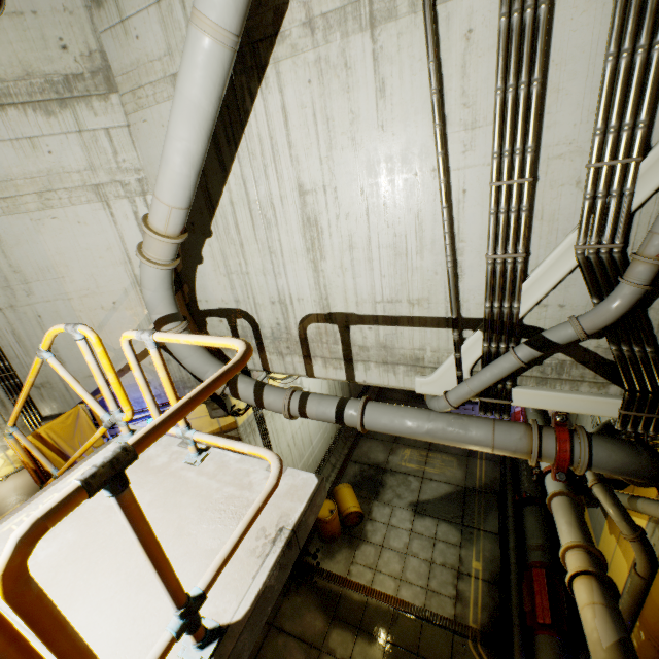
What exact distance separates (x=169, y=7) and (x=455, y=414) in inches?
282

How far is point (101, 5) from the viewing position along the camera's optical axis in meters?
4.96

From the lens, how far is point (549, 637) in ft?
24.1

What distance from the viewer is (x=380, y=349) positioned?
5.52m

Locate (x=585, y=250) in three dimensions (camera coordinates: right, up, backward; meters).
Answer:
(2.92, 0.90, -3.75)

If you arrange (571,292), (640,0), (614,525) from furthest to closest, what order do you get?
(614,525) → (571,292) → (640,0)

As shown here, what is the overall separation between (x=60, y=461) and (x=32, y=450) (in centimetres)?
146

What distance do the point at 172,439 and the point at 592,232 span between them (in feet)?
16.6

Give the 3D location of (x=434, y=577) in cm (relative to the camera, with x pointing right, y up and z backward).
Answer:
(299, -709, -943)

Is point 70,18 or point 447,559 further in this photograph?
point 447,559

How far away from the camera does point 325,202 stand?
191 inches

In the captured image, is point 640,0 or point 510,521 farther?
point 510,521

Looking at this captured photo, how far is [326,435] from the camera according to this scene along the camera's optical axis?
1321 cm

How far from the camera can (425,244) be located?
4.52m

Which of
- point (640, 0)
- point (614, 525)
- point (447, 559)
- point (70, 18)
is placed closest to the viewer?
point (640, 0)

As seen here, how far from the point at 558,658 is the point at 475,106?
1057cm

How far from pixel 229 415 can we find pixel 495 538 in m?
8.98

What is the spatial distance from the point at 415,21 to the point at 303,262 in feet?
10.5

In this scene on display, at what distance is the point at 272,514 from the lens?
2482 millimetres

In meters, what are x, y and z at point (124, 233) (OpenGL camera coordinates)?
(-3.89, 1.82, -6.24)

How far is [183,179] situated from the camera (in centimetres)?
427

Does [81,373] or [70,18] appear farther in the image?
[81,373]

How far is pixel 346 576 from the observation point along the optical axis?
9.78m
